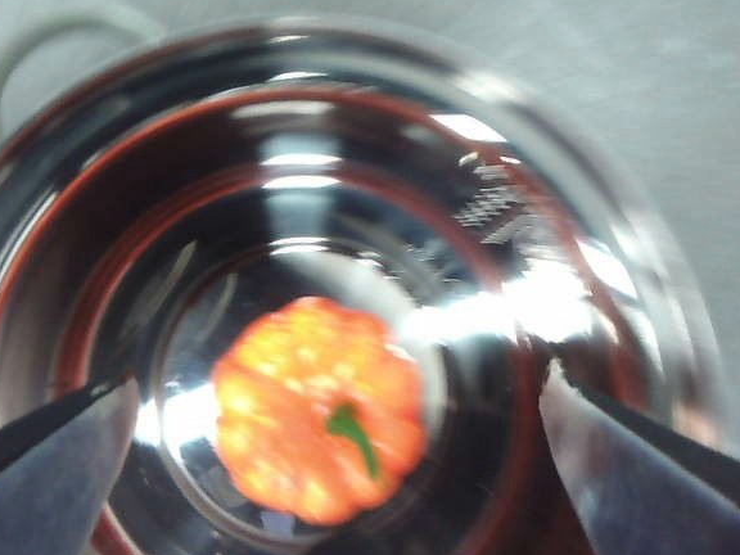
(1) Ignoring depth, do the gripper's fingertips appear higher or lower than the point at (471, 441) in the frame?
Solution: Higher.
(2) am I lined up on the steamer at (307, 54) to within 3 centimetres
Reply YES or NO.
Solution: NO.
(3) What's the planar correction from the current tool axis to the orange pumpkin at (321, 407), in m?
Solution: Left: 0.006 metres, then down: 0.040 metres.
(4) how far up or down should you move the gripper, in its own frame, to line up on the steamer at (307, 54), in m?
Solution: Up: 0.069 metres.
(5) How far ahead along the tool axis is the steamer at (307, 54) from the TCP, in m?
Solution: Approx. 0.103 metres.
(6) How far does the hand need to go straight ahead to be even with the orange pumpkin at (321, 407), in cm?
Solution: Approx. 4.8 centimetres.
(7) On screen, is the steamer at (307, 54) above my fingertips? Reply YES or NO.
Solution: YES.
